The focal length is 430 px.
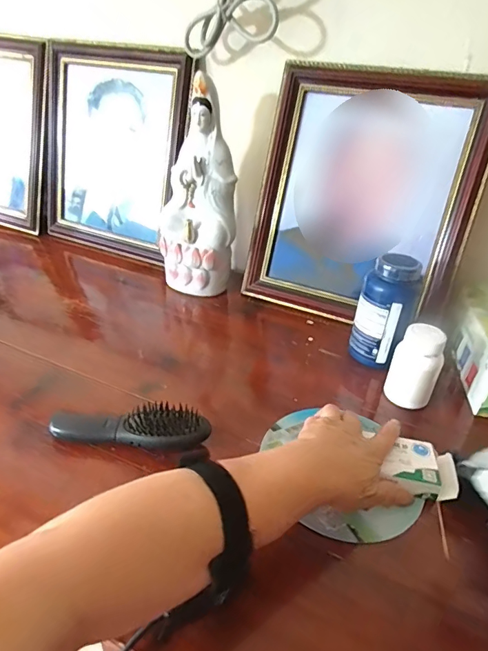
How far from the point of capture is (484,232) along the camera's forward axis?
2.154 ft

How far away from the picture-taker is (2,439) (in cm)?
45.9

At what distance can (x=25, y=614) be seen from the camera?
0.197m

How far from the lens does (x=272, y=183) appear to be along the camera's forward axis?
70.9 centimetres

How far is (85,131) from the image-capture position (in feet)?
3.093

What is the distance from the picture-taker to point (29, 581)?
0.205m

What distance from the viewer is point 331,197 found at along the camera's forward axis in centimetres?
67.5

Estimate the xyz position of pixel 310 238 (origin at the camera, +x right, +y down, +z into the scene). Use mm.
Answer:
(108, -140, 692)

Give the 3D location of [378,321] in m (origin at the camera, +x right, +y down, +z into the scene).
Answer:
(0.178, -0.006, 0.565)

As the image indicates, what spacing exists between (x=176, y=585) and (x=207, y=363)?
58.2 cm

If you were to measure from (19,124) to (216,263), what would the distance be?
0.843 m

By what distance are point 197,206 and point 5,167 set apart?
849 mm

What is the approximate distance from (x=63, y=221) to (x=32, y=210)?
0.214 feet

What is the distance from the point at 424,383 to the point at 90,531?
41.5cm

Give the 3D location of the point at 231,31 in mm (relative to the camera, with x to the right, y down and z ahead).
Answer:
(-21, -485, 704)

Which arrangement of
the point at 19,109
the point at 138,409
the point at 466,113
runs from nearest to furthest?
the point at 138,409
the point at 466,113
the point at 19,109

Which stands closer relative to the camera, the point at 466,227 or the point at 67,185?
the point at 466,227

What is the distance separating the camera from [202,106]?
0.641 metres

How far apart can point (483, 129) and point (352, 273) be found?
0.262m

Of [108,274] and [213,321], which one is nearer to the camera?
[213,321]

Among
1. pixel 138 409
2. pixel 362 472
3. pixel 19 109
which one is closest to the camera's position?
pixel 362 472

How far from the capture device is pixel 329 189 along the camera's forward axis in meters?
0.674

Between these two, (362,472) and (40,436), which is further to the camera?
(40,436)
